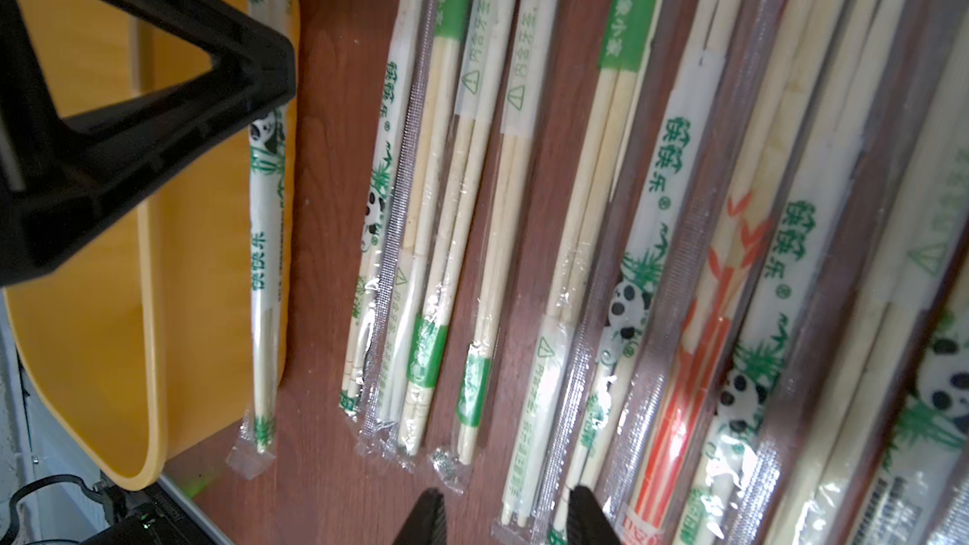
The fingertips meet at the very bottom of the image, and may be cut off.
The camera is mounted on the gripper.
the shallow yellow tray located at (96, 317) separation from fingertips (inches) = 11.3
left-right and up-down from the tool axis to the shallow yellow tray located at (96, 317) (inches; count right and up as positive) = -9.6, -1.5
